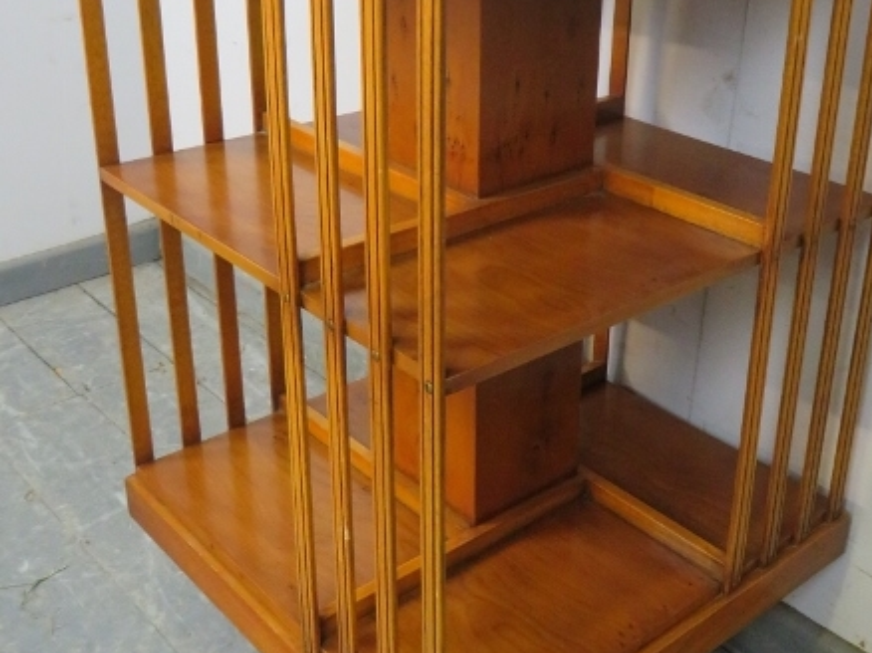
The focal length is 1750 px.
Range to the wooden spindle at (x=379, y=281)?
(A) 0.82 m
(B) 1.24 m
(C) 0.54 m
B

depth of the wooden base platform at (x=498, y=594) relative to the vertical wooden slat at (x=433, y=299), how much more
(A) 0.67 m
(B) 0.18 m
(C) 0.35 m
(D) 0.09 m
C

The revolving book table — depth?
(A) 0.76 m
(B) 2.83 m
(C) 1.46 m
C

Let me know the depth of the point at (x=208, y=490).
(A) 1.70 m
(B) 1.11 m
A

